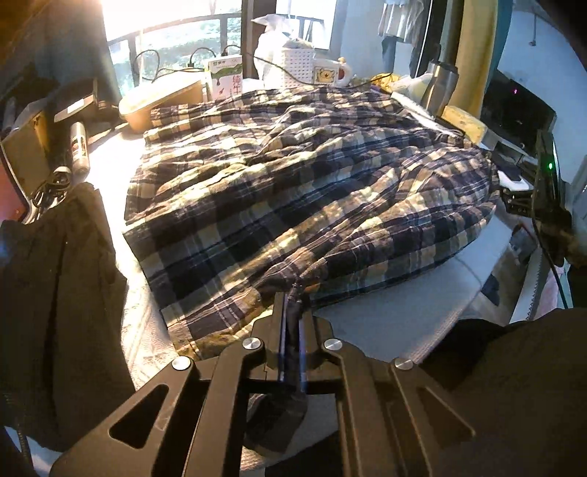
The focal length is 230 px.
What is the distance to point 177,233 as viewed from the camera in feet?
0.46

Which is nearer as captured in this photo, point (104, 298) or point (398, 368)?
point (398, 368)

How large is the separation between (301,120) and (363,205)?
0.18 meters

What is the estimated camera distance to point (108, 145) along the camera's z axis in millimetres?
285

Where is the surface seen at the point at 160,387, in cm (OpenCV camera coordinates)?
(-4.0, 4.5, 5.0)

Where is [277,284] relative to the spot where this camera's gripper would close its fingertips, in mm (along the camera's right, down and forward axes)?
(-8, -9, 7)

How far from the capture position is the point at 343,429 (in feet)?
0.14

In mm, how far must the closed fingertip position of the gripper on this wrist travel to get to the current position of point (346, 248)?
46

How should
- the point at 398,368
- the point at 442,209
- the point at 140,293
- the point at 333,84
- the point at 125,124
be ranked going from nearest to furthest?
the point at 398,368 < the point at 140,293 < the point at 442,209 < the point at 125,124 < the point at 333,84

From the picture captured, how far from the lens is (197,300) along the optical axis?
134 mm

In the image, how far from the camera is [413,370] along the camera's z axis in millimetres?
58

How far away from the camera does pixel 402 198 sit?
0.19 metres

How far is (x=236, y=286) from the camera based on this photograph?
0.462 feet

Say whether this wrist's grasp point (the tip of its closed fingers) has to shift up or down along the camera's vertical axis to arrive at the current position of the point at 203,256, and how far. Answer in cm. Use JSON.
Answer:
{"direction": "up", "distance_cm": 2.5}

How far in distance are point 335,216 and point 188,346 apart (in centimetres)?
14.3

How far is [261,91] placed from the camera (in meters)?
0.35

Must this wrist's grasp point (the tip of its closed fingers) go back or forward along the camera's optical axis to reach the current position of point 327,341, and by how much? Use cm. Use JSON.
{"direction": "back", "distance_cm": 5.2}

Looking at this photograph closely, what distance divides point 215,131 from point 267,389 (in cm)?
30.2

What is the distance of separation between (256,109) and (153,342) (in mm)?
341

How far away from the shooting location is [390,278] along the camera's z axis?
147 millimetres

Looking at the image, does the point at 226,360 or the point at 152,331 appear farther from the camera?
the point at 152,331

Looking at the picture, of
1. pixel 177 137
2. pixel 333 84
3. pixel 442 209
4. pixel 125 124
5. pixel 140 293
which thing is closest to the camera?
pixel 140 293

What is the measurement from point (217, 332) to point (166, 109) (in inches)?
14.14

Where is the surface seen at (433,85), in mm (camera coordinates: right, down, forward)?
(364, -401, 384)

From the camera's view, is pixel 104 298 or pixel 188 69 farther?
pixel 188 69

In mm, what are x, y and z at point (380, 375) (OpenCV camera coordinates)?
(30, 45, 62)

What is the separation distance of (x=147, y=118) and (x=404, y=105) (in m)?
0.57
